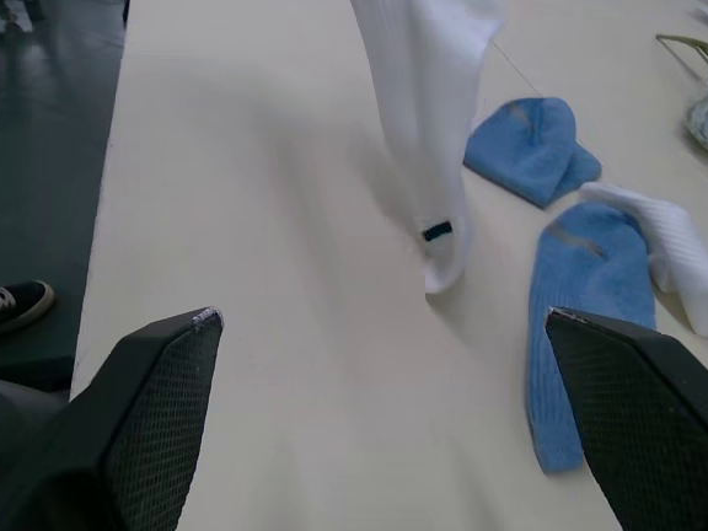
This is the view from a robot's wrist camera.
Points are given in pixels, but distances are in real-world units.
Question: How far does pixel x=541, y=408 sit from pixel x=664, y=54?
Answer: About 0.527 m, straight-line.

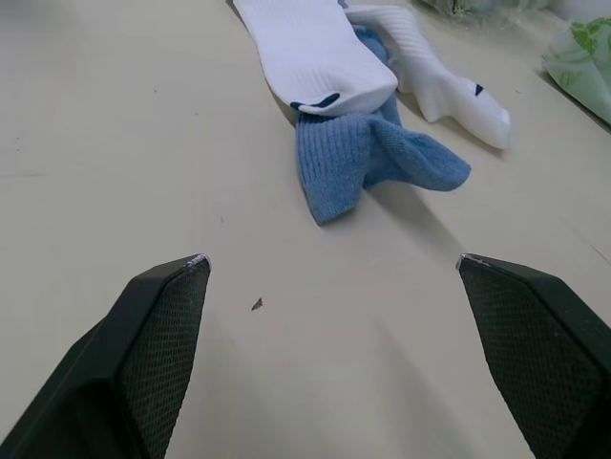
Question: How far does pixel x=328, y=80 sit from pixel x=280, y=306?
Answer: About 0.160 m, straight-line.

